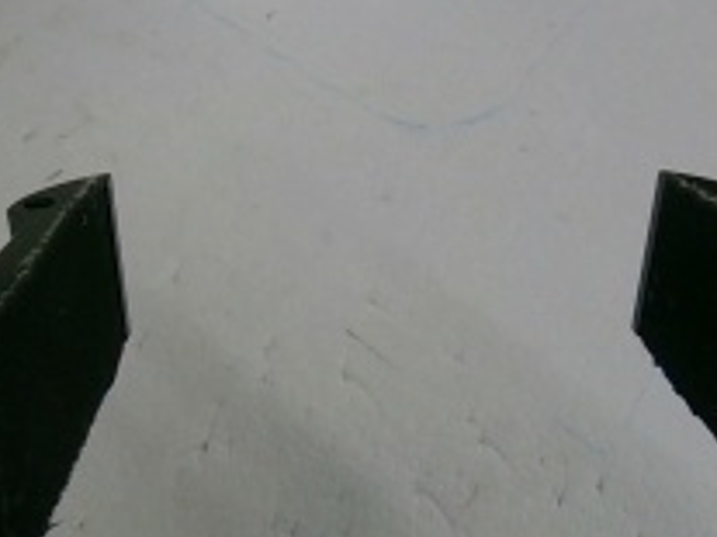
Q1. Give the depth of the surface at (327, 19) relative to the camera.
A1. Roughly 23.7 cm from the viewpoint.

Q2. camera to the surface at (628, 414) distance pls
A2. I'd estimate 18.0 cm.

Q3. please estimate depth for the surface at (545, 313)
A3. 19.1 cm or so.

